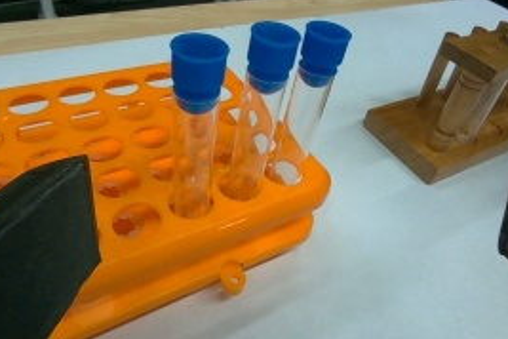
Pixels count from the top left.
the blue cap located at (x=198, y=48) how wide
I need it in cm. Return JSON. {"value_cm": 1.4}
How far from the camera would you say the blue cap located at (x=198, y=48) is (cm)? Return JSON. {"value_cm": 11.9}
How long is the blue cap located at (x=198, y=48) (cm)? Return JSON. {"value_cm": 2.2}
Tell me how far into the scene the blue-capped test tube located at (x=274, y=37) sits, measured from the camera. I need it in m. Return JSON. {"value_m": 0.131}
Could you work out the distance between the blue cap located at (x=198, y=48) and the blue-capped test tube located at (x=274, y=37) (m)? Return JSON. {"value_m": 0.027}
